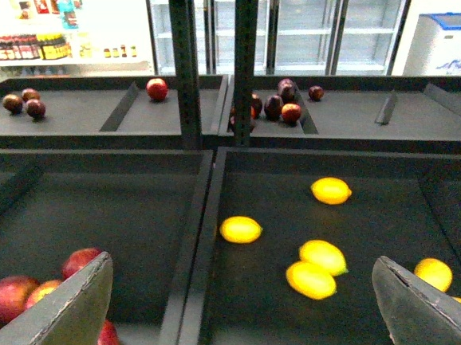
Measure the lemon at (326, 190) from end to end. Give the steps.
Real size ≈ 9.6 cm
Edges: (311, 190), (351, 190)
Size in the image = 351 - 311 = 40 px
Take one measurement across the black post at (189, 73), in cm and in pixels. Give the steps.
Real size ≈ 5.3 cm
Edges: (176, 75), (198, 73)
Size in the image = √((198 - 176)² + (75 - 73)²) = 22 px
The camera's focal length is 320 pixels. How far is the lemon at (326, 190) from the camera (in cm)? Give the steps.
Distance from the camera = focal length × real size / size in the image = 320 × 9.6 / 40 = 76.8 cm
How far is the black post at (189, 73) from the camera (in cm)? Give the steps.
Distance from the camera = focal length × real size / size in the image = 320 × 5.3 / 22 = 77.1 cm
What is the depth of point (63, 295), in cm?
7.7
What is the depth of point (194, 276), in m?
0.511
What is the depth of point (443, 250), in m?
0.656
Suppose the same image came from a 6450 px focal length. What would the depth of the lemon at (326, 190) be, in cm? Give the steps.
Distance from the camera = focal length × real size / size in the image = 6450 × 9.6 / 40 = 1548.0 cm
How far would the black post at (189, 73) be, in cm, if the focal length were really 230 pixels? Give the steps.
Distance from the camera = focal length × real size / size in the image = 230 × 5.3 / 22 = 55.4 cm
